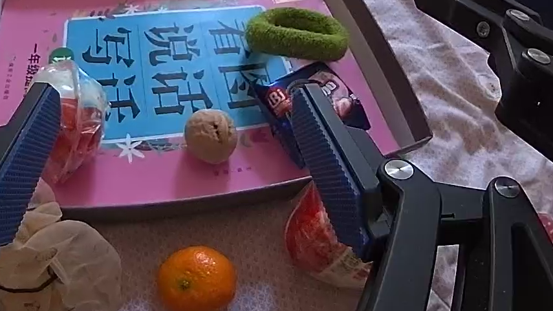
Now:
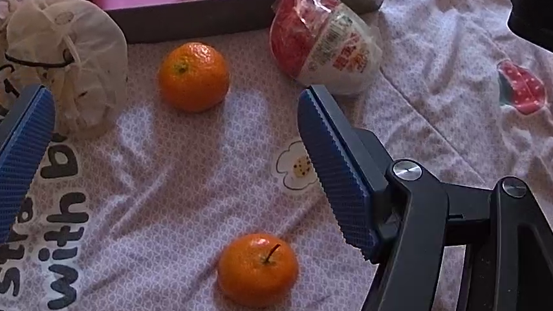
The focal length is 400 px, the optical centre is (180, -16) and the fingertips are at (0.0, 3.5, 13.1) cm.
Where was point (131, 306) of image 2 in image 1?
out of view
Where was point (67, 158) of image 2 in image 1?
out of view
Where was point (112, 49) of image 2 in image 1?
[104, 269]
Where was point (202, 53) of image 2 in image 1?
[207, 267]
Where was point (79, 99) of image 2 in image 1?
out of view
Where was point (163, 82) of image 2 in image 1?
[163, 292]
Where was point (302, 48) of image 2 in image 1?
[322, 261]
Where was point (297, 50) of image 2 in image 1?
[316, 262]
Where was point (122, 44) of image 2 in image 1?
[115, 261]
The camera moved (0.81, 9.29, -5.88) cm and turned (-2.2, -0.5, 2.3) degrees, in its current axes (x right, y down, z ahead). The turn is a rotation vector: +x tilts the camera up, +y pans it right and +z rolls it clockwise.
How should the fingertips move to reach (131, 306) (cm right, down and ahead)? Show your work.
Same point in image 1: out of view, so can't triangulate
Estimated depth ~ 14.6 cm
Right of the camera ~ -2.4 cm
Down from the camera ~ 15.6 cm
From the fingertips = (right, down, depth) - fingertips = (-2.4, 15.6, 14.6) - (0.0, 3.5, 13.1) = (-2.4, 12.1, 1.5) cm
Between the fingers? no
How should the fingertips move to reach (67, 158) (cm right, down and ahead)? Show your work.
Same point in image 1: out of view, so can't triangulate
Estimated depth ~ 20.1 cm
Right of the camera ~ -6.3 cm
Down from the camera ~ 9.6 cm
From the fingertips = (right, down, depth) - fingertips = (-6.3, 9.6, 20.1) - (0.0, 3.5, 13.1) = (-6.3, 6.1, 7.0) cm
Between the fingers? no
